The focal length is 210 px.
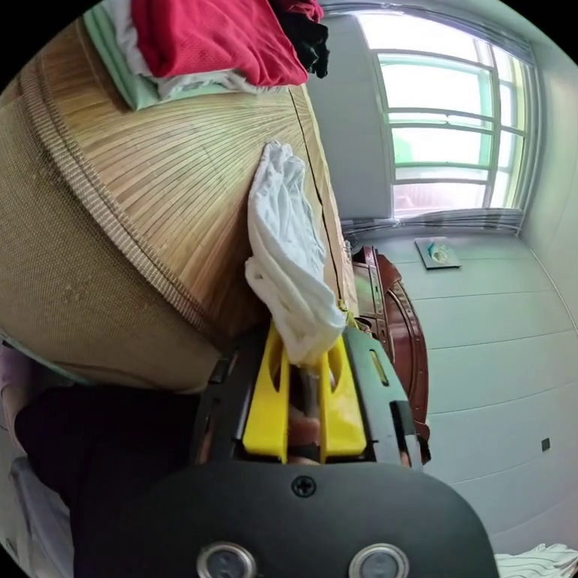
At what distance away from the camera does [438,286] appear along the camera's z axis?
2.450 m

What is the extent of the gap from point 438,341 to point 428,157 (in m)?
2.521

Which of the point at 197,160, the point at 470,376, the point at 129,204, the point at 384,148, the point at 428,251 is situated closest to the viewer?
the point at 129,204

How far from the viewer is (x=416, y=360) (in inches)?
73.66

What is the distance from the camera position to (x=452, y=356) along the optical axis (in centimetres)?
183.1

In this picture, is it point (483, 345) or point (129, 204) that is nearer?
point (129, 204)

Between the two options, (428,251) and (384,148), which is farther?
(428,251)

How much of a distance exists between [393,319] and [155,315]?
2.539 metres

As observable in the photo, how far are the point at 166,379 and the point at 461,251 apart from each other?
376.3 centimetres

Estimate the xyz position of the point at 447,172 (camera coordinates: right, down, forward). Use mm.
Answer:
(2274, -1841, 2378)

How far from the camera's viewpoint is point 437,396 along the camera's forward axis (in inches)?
64.47

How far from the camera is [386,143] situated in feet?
7.346

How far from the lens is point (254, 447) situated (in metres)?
0.055

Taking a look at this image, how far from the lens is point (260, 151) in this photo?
340 millimetres

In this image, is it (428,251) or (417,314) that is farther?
(428,251)

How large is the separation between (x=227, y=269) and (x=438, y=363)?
2.483m

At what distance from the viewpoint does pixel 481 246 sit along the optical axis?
252.0 centimetres

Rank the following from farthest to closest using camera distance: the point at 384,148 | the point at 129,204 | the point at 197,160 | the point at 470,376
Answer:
the point at 384,148, the point at 470,376, the point at 197,160, the point at 129,204

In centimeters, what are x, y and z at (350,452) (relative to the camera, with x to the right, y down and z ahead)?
(1.9, 5.2, 5.3)

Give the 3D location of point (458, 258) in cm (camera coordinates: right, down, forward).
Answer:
(251.4, -55.2, 256.6)

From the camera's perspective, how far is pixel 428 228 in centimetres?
294.7

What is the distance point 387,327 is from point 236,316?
2.126 m

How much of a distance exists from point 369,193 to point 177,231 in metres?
3.263
